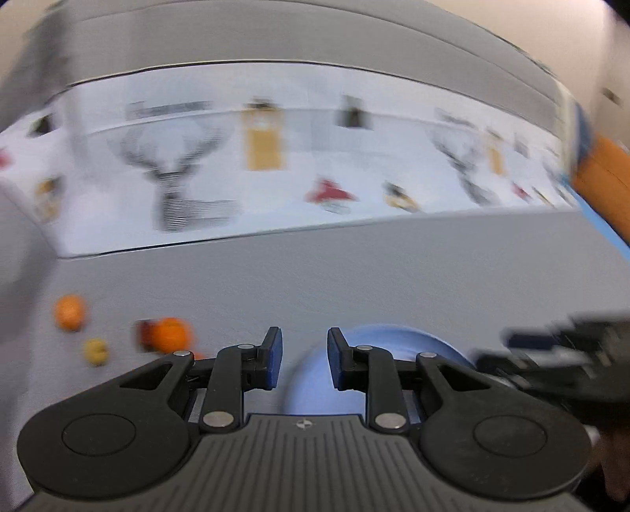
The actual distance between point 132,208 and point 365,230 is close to 36.0 cm.
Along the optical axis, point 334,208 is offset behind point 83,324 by 21.7 cm.
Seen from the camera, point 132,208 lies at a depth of 38.4 cm.
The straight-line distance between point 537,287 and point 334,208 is 38.6 cm.
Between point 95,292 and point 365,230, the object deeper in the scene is point 365,230.
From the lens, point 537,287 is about 39.3 cm away.
